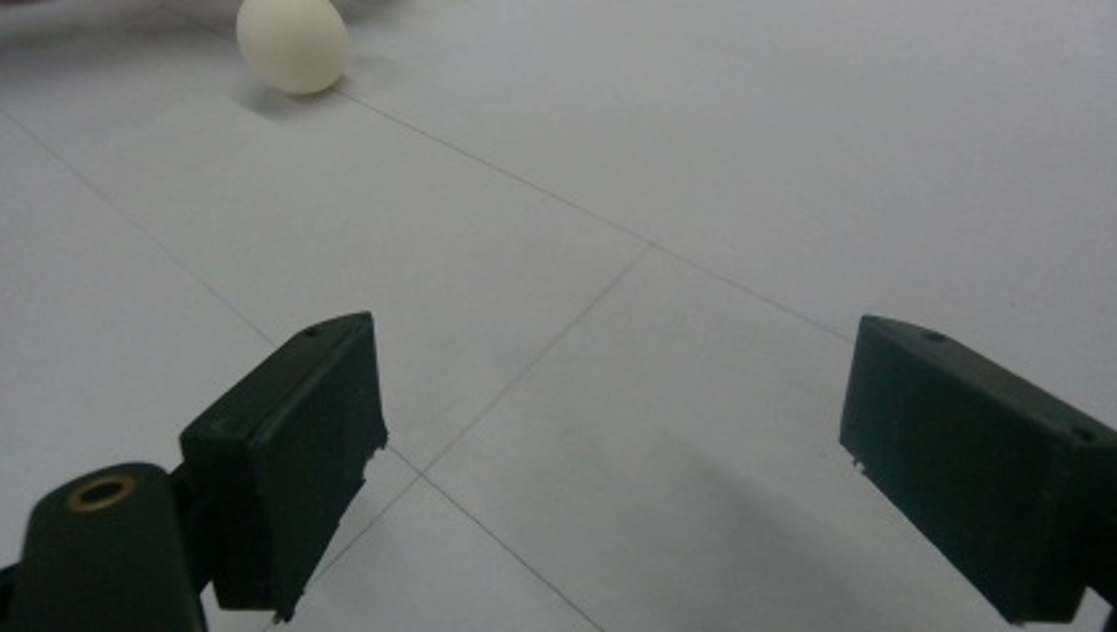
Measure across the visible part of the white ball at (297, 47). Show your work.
Real span ~ 3.7 cm
Opposite edges: (241, 47), (346, 47)
Apparent span = 346 - 241 = 105 px
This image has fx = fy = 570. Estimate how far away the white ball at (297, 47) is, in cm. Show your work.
Depth = focal length * real span / apparent span = 570 * 3.7 / 105 = 20.1 cm
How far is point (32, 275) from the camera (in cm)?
17.2
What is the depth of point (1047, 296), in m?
0.152
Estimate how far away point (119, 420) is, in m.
0.138
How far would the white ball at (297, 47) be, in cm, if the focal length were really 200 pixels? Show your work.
Depth = focal length * real span / apparent span = 200 * 3.7 / 105 = 7.0 cm
